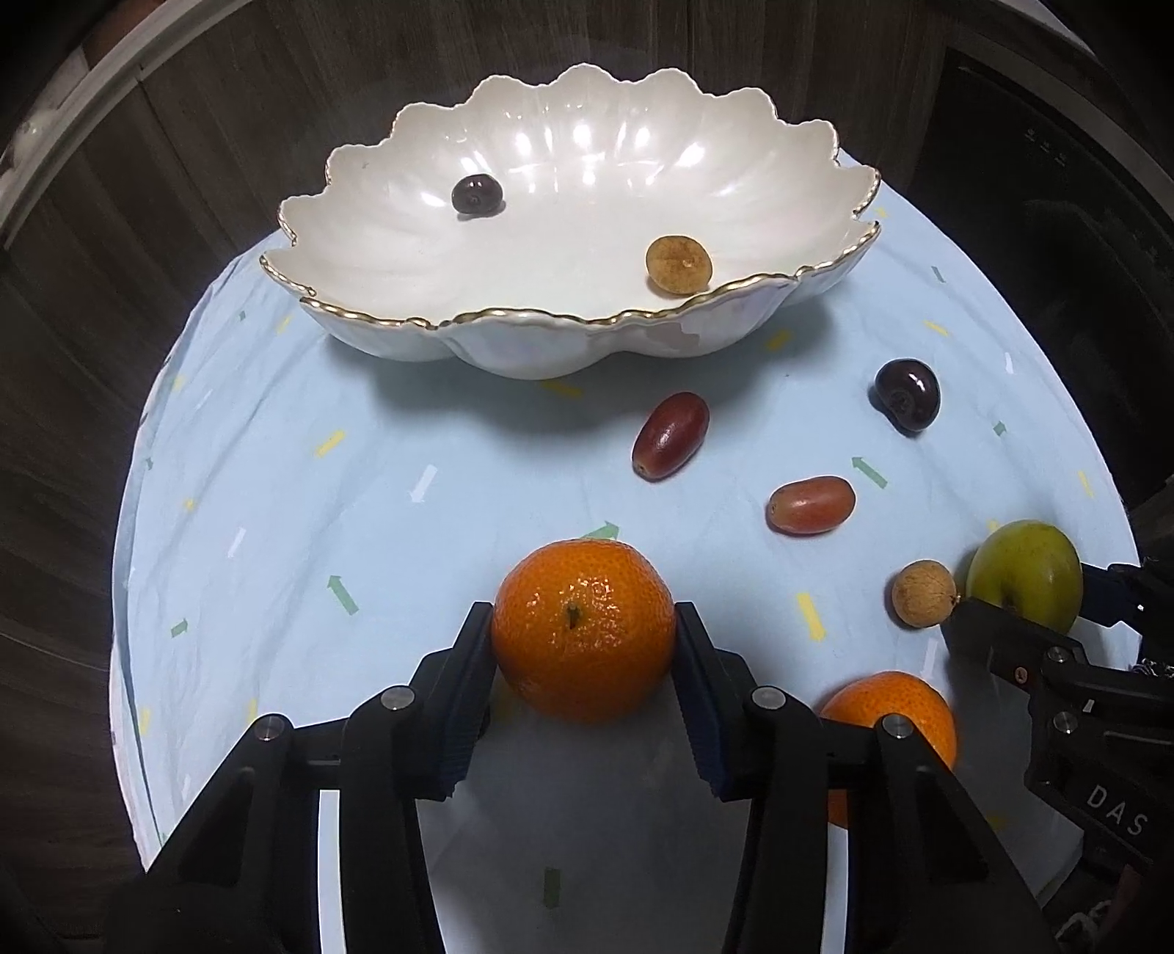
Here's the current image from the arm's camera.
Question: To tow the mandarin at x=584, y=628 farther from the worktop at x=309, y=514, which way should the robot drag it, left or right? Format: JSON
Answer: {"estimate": "right"}

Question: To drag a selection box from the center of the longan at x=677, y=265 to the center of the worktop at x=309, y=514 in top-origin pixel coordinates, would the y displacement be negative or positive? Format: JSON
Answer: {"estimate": "positive"}

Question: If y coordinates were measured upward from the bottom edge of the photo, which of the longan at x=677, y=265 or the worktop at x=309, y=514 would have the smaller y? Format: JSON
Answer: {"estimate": "the worktop"}

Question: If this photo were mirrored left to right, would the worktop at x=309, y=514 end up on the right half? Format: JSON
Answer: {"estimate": "yes"}

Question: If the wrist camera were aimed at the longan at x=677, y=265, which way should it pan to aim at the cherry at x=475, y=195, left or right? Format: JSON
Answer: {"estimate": "left"}

